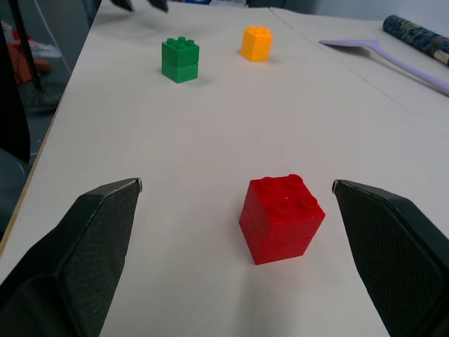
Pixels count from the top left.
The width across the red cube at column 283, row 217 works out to 2.0 inches.
